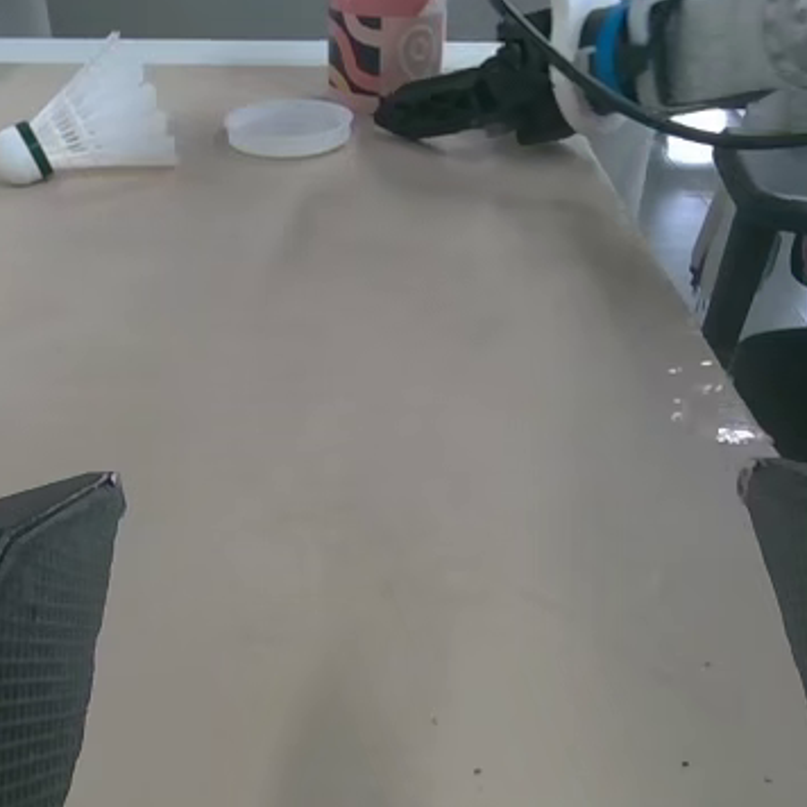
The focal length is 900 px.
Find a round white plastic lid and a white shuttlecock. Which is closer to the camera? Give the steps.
Round white plastic lid: at (268, 130), depth ≈ 43.9 cm
White shuttlecock: at (100, 121), depth ≈ 38.5 cm
Comparison: 38.5 < 43.9
Closer to the camera: white shuttlecock
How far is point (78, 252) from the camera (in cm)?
36.6
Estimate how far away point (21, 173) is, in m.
0.380
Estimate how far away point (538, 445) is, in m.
0.251
